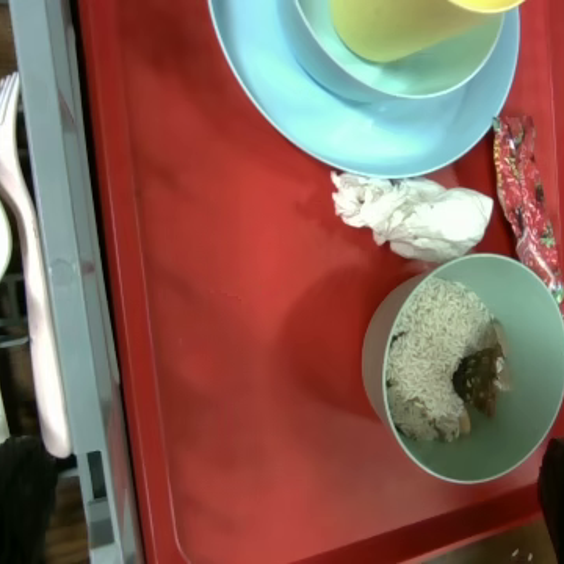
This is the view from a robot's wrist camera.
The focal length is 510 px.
Which way is the white plastic fork located at (2,138) from the gripper, left or right? -> Left.
What horizontal-and-vertical displacement aligns the gripper with the yellow cup located at (387,28)? -> Right: 0.043 meters / up: 0.075 meters.
How far forward must the end effector still travel before its fingertips draw even with the white plastic fork located at (2,138)? -> 0.127 meters.
